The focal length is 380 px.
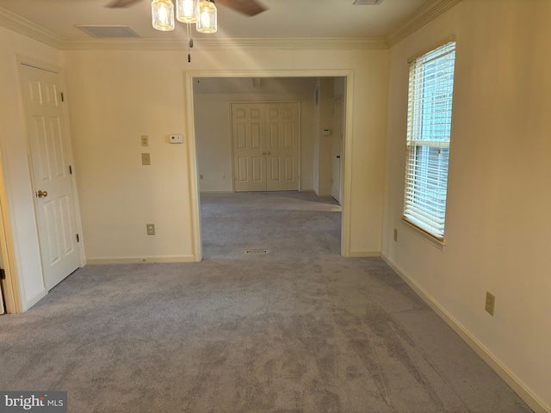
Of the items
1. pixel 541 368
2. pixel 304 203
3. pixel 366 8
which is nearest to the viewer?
pixel 541 368

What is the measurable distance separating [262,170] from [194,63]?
5.05m

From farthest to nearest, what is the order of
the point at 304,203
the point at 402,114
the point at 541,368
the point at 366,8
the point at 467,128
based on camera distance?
the point at 304,203, the point at 402,114, the point at 366,8, the point at 467,128, the point at 541,368

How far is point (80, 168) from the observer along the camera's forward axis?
4.05 meters

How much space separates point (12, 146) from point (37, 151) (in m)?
0.35

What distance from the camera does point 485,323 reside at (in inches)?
92.8

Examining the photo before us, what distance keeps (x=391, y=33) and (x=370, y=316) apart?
2.68 m

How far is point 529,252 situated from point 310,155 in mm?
7111

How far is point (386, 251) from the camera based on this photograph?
4191mm

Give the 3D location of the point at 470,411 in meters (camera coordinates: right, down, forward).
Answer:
(0.98, 1.03, 1.92)

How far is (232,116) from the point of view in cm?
868

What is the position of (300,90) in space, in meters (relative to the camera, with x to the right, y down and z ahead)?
(0.55, -2.59, 8.55)

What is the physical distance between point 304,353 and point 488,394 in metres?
1.04

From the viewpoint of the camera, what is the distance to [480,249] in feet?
7.81

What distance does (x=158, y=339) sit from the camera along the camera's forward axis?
267 cm

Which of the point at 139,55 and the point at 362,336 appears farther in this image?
the point at 139,55

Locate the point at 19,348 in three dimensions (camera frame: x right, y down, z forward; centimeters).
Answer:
(-171, 95, 256)

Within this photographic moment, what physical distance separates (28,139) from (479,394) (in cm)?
374

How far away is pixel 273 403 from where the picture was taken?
2010 mm

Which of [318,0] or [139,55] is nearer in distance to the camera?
[318,0]

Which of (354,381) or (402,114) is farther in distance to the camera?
(402,114)

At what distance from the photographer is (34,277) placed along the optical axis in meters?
3.28

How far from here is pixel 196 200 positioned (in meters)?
4.19
